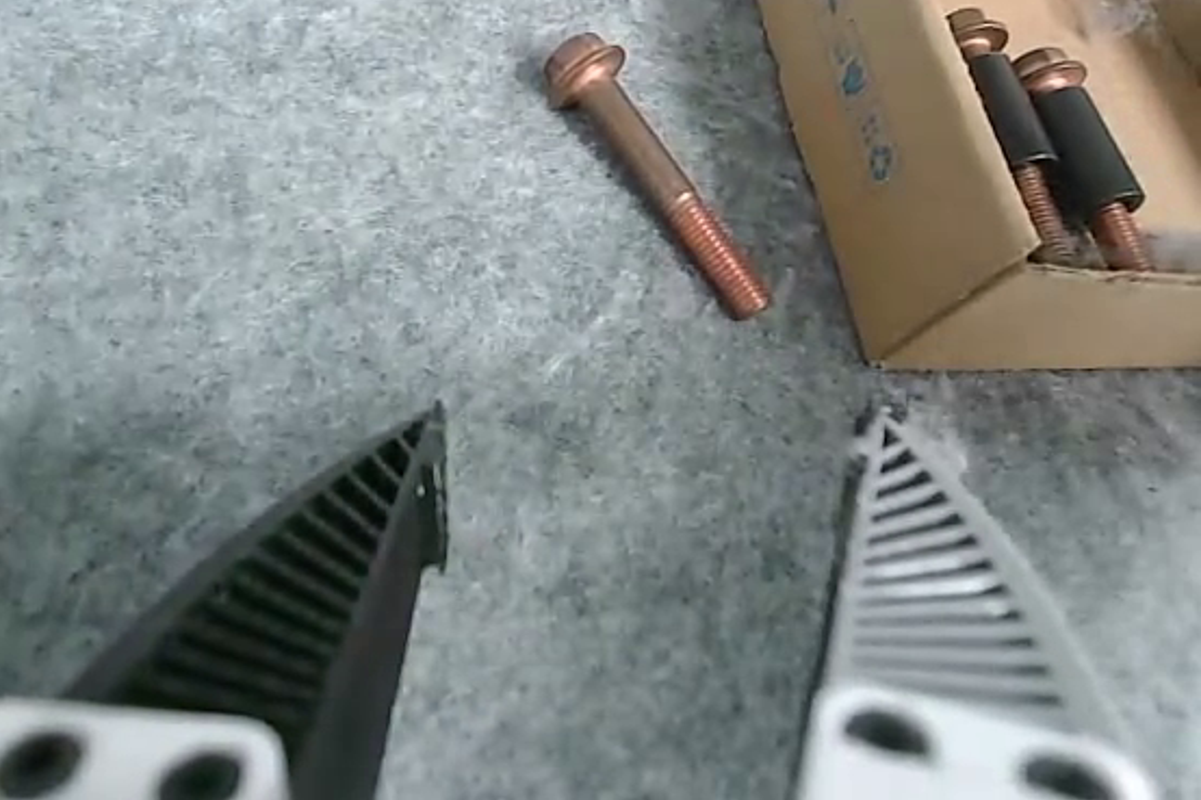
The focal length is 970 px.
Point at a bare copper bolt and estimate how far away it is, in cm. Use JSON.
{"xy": [655, 174], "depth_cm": 22.9}
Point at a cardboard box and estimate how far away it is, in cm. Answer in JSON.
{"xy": [853, 87], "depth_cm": 23.3}
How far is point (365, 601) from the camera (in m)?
0.096
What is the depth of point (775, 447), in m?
0.206
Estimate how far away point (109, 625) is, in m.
0.159
